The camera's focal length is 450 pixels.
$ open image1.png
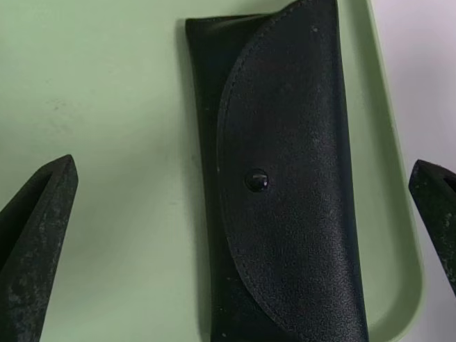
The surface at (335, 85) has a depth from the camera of 21.0 centimeters.
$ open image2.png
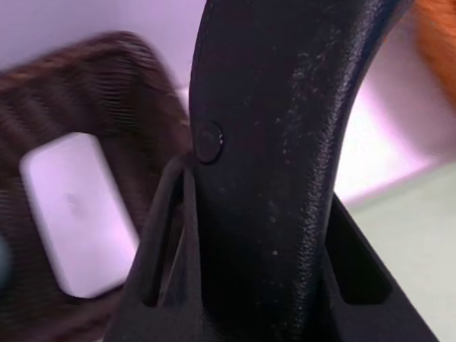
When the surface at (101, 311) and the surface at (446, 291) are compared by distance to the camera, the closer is the surface at (101, 311).
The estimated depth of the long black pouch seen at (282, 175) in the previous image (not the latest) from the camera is 20.0 centimeters.
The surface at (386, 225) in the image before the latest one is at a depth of 25.4 centimeters.
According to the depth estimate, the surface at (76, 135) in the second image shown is 37.7 centimeters from the camera.
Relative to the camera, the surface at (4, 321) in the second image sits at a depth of 34.9 centimeters.
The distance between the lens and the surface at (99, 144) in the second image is 40.4 centimeters.
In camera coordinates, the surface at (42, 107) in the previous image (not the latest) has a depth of 20.8 centimeters.
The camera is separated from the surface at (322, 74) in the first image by 20.7 centimeters.
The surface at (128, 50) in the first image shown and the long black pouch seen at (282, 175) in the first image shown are 9.8 centimeters apart.
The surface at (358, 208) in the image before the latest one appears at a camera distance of 25.0 centimeters.
